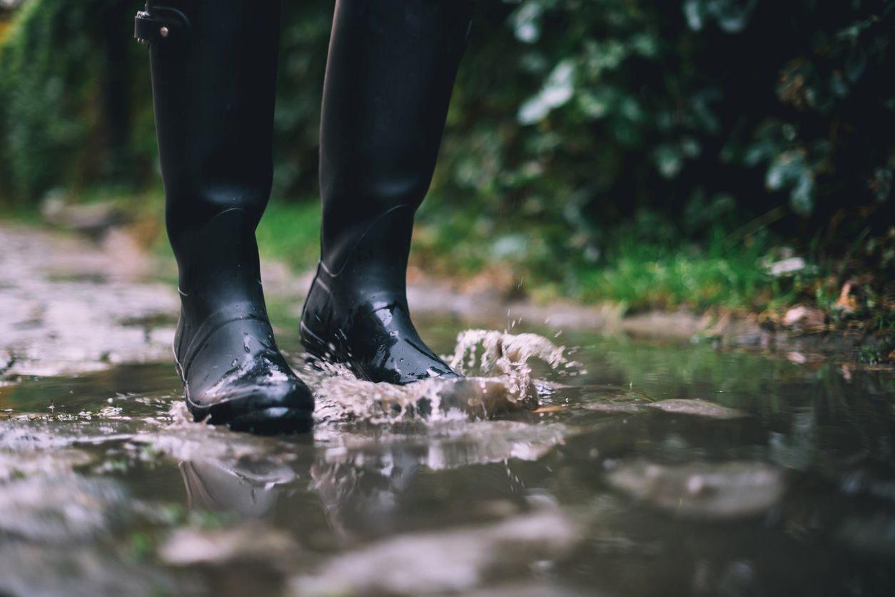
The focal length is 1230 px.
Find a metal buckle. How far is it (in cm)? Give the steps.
Pixel: (160, 26)
Edge pixels: (133, 27), (189, 25)
Span in pixels = sqrt((189 - 133)^2 + (27 - 25)^2) = 56 px
True span ≈ 5.2 cm
Depth = focal length * true span / span in pixels = 1230 * 5.2 / 56 = 114.2 cm
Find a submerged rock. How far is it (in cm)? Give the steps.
Pixel: (701, 487)
Edge pixels: (606, 478), (781, 492)
Span in pixels = sqrt((781 - 606)^2 + (492 - 478)^2) = 176 px
True span ≈ 12.7 cm
Depth = focal length * true span / span in pixels = 1230 * 12.7 / 176 = 88.8 cm
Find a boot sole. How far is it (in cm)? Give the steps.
Pixel: (252, 417)
Edge pixels: (185, 401), (310, 428)
Span in pixels = sqrt((310 - 185)^2 + (428 - 401)^2) = 128 px
True span ≈ 11.1 cm
Depth = focal length * true span / span in pixels = 1230 * 11.1 / 128 = 106.7 cm
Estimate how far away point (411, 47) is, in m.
1.24
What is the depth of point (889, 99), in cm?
169.2
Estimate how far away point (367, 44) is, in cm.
123.0
